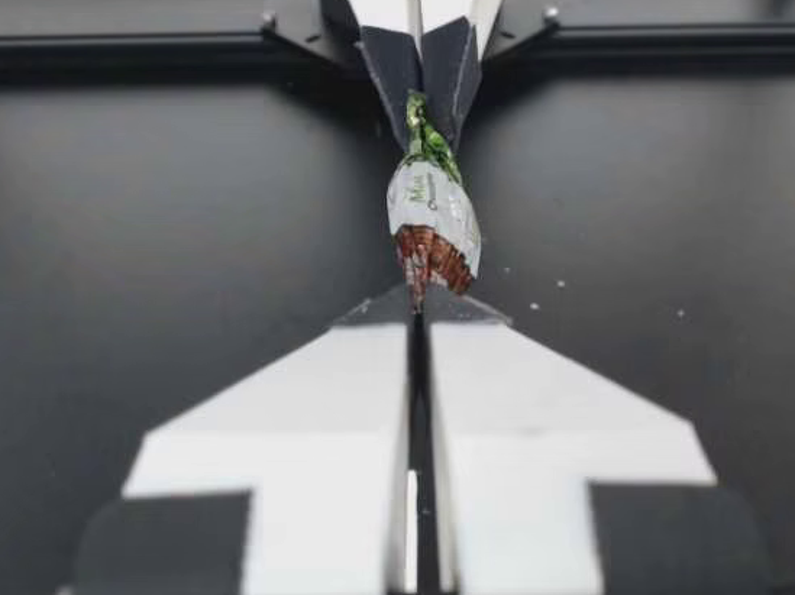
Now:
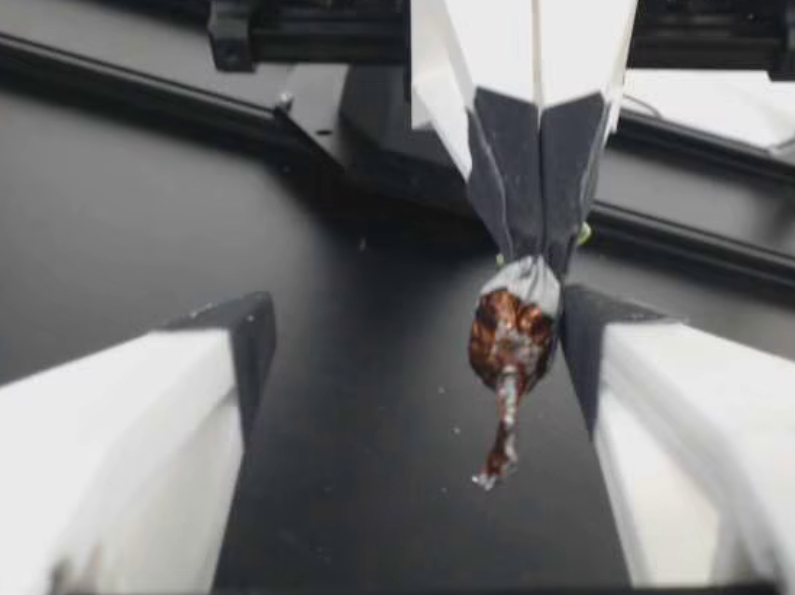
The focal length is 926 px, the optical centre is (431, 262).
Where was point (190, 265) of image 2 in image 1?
[230, 194]
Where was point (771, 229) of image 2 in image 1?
[770, 2]
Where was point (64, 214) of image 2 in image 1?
[106, 182]
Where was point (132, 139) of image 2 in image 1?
[144, 98]
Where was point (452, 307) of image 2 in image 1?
[476, 164]
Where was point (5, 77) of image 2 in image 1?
[14, 76]
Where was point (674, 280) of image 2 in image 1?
[681, 79]
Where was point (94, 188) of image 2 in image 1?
[125, 152]
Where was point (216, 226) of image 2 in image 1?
[243, 153]
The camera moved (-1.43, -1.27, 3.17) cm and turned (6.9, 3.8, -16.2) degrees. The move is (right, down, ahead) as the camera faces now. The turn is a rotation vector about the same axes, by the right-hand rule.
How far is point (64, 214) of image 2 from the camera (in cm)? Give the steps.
In image 1: (106, 182)
Lens distortion: small
Corrected for the turn = (106, 182) rotated by (-6.9, -3.8, 16.2) degrees = (60, 194)
Disparity in y = 194 - 214 = -20 px
Pixels from centre = 194 - 262 = -68 px
Depth = (focal length · move down - pixels from centre · move ahead) / disparity = (926 · (-1.27) - (-68) · 3.17) / (-20) = (-1176.02 - (-215.56)) / (-20) = -960.46 / (-20) = 48.0 cm
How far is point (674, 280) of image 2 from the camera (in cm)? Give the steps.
In image 1: (681, 79)
Lens distortion: small
Corrected for the turn = (681, 79) rotated by (-6.9, -3.8, 16.2) degrees = (639, 259)
Disparity in x = 639 - 674 = -35 px
Pixels from centre = 639 - 431 = 208 px
Depth = (focal length · move right - pixels from centre · move ahead) / disparity = (926 · (-1.43) - 208 · 3.17) / (-35) = (-1324.18 - 659.36) / (-35) = -1983.54 / (-35) = 56.7 cm
